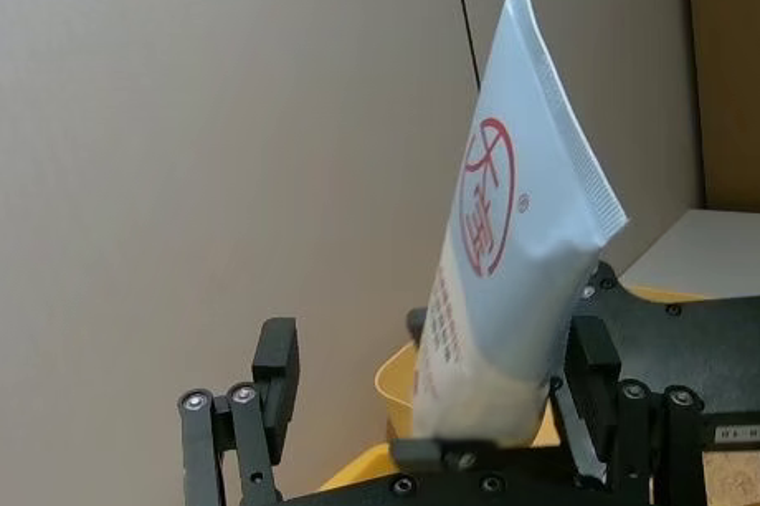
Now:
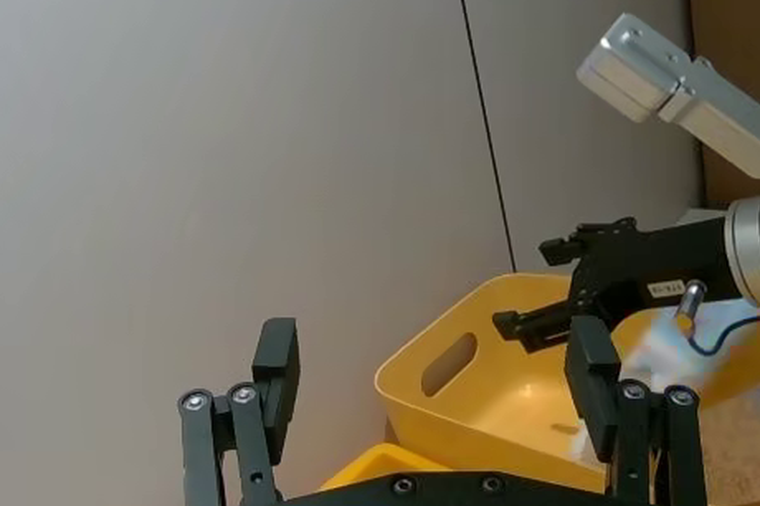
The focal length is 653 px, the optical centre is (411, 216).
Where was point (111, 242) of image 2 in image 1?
[109, 240]
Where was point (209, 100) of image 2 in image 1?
[207, 98]
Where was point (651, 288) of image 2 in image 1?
moved
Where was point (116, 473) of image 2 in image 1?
[114, 473]
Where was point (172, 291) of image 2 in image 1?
[171, 290]
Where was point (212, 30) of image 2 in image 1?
[211, 28]
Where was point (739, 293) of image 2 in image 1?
moved
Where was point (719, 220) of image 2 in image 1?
moved
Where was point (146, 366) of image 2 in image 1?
[144, 365]
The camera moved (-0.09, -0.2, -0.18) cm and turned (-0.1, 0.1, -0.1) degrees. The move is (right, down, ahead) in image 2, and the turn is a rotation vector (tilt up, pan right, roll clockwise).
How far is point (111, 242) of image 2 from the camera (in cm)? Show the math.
Same point in image 1: (109, 240)
Lens distortion: small
Corrected for the turn = (109, 240) rotated by (0.1, -0.1, 0.1) degrees = (108, 238)
Parallax in y = 238 - 242 = -4 px, too small to triangulate
Depth ~ 36.7 cm
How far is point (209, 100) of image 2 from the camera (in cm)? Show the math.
Same point in image 1: (207, 98)
Lens distortion: small
Corrected for the turn = (207, 98) rotated by (0.1, -0.1, 0.1) degrees = (206, 96)
Parallax in y = 96 - 100 = -4 px, too small to triangulate
Depth ~ 40.2 cm
